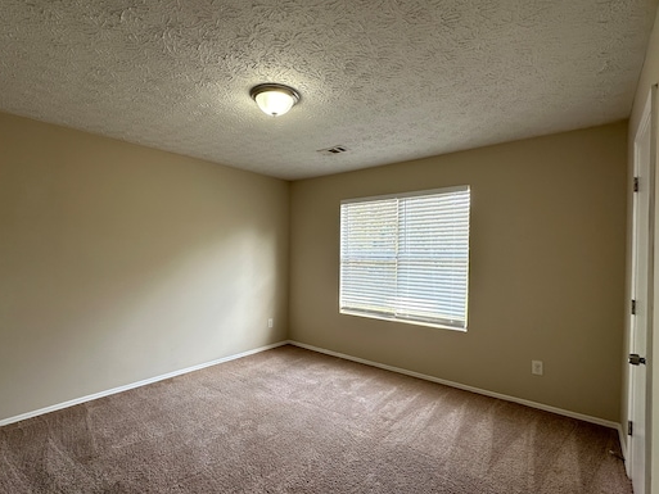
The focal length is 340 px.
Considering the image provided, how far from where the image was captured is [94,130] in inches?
119

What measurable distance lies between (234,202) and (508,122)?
3.09 metres

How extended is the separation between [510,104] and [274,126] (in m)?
1.83

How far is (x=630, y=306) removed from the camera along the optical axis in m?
2.36

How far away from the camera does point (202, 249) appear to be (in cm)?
399

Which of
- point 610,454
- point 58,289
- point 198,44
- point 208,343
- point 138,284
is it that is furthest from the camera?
point 208,343

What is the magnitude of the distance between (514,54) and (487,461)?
253 cm

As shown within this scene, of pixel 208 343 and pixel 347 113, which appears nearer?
pixel 347 113

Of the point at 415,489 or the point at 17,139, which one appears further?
the point at 17,139

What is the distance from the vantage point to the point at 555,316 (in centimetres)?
307

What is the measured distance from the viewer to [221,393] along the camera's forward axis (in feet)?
10.8

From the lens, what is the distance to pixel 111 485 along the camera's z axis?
193 centimetres

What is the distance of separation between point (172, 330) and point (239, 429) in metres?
1.57

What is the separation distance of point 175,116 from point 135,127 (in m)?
0.52

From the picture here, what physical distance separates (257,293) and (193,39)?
134 inches

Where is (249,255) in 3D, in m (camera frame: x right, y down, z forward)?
(-1.09, 0.13, 4.56)

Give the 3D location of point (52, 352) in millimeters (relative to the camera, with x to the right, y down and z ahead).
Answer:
(-2414, 916, 2828)

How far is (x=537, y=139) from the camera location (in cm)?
321

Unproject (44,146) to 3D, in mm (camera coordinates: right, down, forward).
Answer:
(-2426, -846, 2806)

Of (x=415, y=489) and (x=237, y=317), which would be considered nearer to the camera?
(x=415, y=489)

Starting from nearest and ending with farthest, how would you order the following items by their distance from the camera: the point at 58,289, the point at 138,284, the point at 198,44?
the point at 198,44 < the point at 58,289 < the point at 138,284

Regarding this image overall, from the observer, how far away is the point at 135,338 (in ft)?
11.1

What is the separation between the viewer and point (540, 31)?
5.69ft
